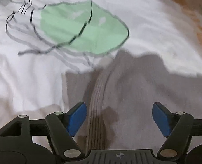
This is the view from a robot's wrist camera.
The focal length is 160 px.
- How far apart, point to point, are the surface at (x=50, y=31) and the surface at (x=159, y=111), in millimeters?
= 265
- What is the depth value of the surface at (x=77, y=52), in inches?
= 11.2
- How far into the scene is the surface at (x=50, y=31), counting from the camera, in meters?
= 0.305
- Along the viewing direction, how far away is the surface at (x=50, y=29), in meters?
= 0.309
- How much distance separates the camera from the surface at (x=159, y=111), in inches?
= 4.8
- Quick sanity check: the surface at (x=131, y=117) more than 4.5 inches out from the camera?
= yes
